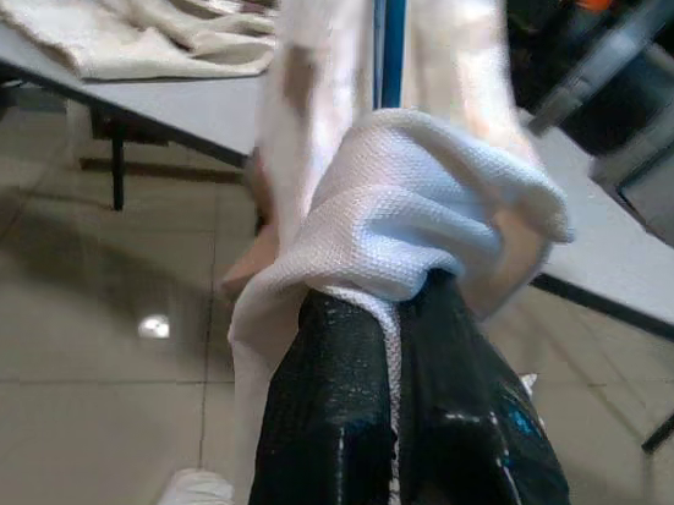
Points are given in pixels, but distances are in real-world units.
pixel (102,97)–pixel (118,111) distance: 0.020 meters
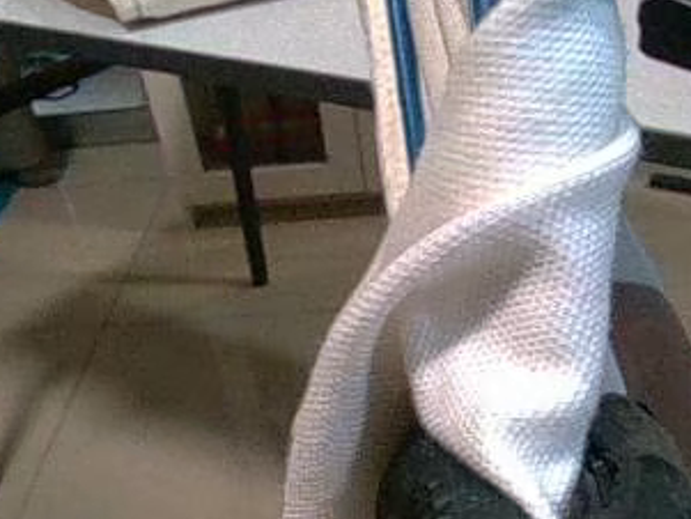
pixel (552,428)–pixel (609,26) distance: 0.030 meters
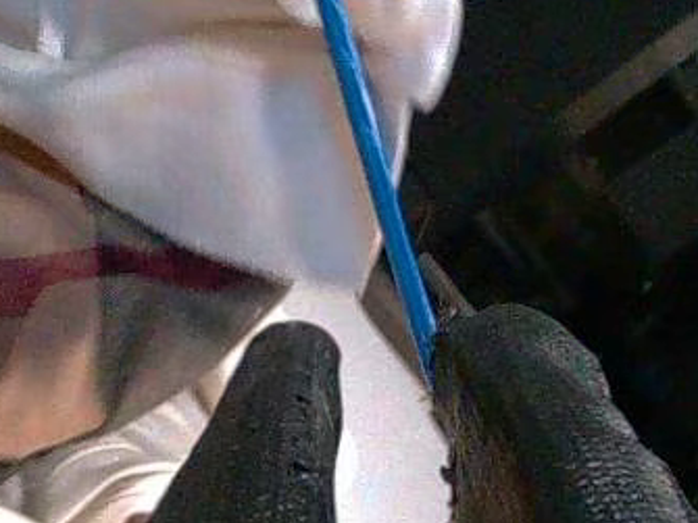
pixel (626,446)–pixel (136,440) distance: 0.146 meters
